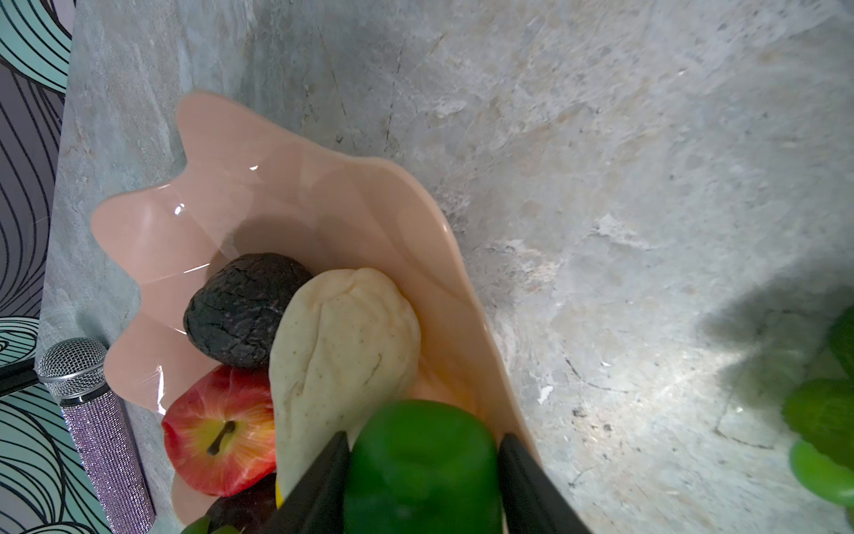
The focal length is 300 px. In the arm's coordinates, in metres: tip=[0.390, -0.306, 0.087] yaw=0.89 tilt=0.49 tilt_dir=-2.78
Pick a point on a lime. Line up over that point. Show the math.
Lime: at (416, 485)
Where the gripper would land: (418, 448)
Offset right in the picture ≈ 0.008 m
Offset up in the picture ≈ 0.008 m (measured parallel to the ground, though from here the point appears below the landing spot)
Picture right, in the arm's axes = (cos(yaw), sin(yaw)) = (cos(0.89), sin(0.89)) = (0.629, 0.777)
Picture up, in the arm's axes = (-sin(yaw), cos(yaw)) = (-0.777, 0.629)
Move = offset right × picture right + offset up × picture up = 0.008 × (0.629, 0.777) + 0.008 × (-0.777, 0.629) = (-0.001, 0.011) m
Target = tip + move = (0.390, -0.306) + (-0.001, 0.011) = (0.389, -0.295) m
Length of the move = √((-0.001)² + 0.011²) = 0.011 m
Lined up before the move (within 0.02 m)? 0.011 < 0.02, so yes
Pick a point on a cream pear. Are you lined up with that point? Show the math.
Cream pear: at (341, 352)
Where the gripper would land: (418, 448)
Offset right in the picture ≈ -0.035 m
Offset up in the picture ≈ 0.019 m
Picture right, in the arm's axes = (cos(yaw), sin(yaw)) = (cos(0.89), sin(0.89)) = (0.629, 0.777)
Picture up, in the arm's axes = (-sin(yaw), cos(yaw)) = (-0.777, 0.629)
Move = offset right × picture right + offset up × picture up = -0.035 × (0.629, 0.777) + 0.019 × (-0.777, 0.629) = (-0.037, -0.015) m
Target = tip + move = (0.390, -0.306) + (-0.037, -0.015) = (0.353, -0.321) m
Length of the move = √((-0.037)² + (-0.015)²) = 0.040 m
Lined up (within 0.02 m)? 0.040 ≥ 0.02, so no
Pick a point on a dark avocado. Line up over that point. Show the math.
Dark avocado: at (240, 314)
Where the gripper would land: (418, 448)
Offset right in the picture ≈ -0.095 m
Offset up in the picture ≈ 0.023 m
Picture right, in the arm's axes = (cos(yaw), sin(yaw)) = (cos(0.89), sin(0.89)) = (0.629, 0.777)
Picture up, in the arm's axes = (-sin(yaw), cos(yaw)) = (-0.777, 0.629)
Move = offset right × picture right + offset up × picture up = -0.095 × (0.629, 0.777) + 0.023 × (-0.777, 0.629) = (-0.078, -0.059) m
Target = tip + move = (0.390, -0.306) + (-0.078, -0.059) = (0.312, -0.365) m
Length of the move = √((-0.078)² + (-0.059)²) = 0.098 m
Lined up before the move (within 0.02 m)? 0.098 ≥ 0.02, so no
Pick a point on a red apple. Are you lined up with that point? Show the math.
Red apple: at (221, 439)
Where the gripper would land: (418, 448)
Offset right in the picture ≈ -0.108 m
Offset up in the picture ≈ -0.036 m (measured parallel to the ground, though from here the point appears above the landing spot)
Picture right, in the arm's axes = (cos(yaw), sin(yaw)) = (cos(0.89), sin(0.89)) = (0.629, 0.777)
Picture up, in the arm's axes = (-sin(yaw), cos(yaw)) = (-0.777, 0.629)
Move = offset right × picture right + offset up × picture up = -0.108 × (0.629, 0.777) + (-0.036) × (-0.777, 0.629) = (-0.040, -0.107) m
Target = tip + move = (0.390, -0.306) + (-0.040, -0.107) = (0.350, -0.413) m
Length of the move = √((-0.040)² + (-0.107)²) = 0.114 m
Lined up (within 0.02 m)? 0.114 ≥ 0.02, so no
